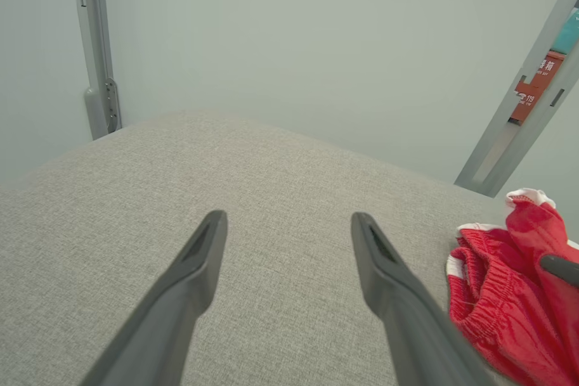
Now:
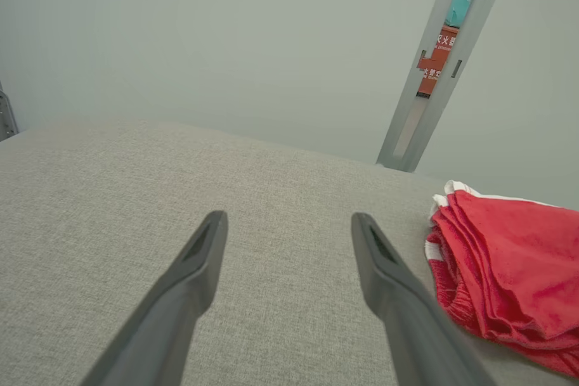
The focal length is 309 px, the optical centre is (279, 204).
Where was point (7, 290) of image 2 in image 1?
[154, 255]
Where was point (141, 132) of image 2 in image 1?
[245, 131]
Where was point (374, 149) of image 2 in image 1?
[454, 170]
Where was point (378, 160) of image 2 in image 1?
[456, 182]
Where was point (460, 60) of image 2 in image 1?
[562, 89]
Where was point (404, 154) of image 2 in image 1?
[485, 180]
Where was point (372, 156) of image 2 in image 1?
[451, 177]
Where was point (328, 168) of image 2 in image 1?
[418, 185]
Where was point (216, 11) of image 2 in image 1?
[316, 22]
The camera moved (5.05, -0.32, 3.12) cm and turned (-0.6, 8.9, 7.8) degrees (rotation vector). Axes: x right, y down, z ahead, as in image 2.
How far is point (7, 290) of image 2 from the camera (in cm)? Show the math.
Match in image 1: (154, 255)
Lens distortion: too large to triangulate
Depth by eye ≈ 19.9 cm
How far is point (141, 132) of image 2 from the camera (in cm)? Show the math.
Match in image 1: (245, 131)
Lens distortion: small
Corrected for the turn = (245, 131) rotated by (0.6, -8.9, -7.8) degrees = (185, 134)
Disparity in x = 185 − 141 = 44 px
Pixels from centre = 185 − 279 = -94 px
Depth = (focal length × move right − pixels from centre × move ahead) / disparity = (309 × 5.05 − (-94) × 3.12) / 44 = (1560.45 − (-293.28)) / 44 = 1853.73 / 44 = 42.1 cm
